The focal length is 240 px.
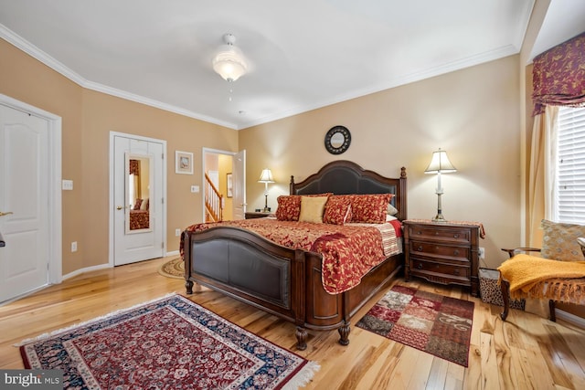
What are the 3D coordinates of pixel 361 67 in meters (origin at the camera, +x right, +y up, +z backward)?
(0.89, 1.65, -3.03)

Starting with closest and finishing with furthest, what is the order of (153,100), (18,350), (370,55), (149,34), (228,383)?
(228,383) → (18,350) → (149,34) → (370,55) → (153,100)

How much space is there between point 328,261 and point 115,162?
12.5 feet

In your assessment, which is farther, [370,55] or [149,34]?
[370,55]

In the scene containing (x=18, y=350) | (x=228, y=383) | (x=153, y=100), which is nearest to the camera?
(x=228, y=383)

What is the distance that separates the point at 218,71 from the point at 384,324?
300cm

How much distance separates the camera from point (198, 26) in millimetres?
2250

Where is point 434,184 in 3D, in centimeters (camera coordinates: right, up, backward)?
(188, 14, -310)

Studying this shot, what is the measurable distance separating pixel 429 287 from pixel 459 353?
50.1 inches

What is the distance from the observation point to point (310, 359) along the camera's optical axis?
5.19 feet

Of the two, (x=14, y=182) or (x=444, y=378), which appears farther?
(x=14, y=182)

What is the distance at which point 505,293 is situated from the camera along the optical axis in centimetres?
203

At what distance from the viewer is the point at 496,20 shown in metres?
2.23

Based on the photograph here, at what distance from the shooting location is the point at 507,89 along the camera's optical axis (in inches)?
105

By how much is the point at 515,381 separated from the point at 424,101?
3.00 meters

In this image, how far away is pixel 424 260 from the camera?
9.15ft

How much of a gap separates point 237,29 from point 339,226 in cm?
228

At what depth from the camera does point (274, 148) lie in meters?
4.88

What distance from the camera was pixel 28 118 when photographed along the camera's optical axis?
2648 mm

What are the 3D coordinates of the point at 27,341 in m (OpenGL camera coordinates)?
(-1.97, -1.09, -1.75)

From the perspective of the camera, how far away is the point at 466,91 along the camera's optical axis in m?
2.89

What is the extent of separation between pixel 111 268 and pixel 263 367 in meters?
3.28

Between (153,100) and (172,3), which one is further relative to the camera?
(153,100)
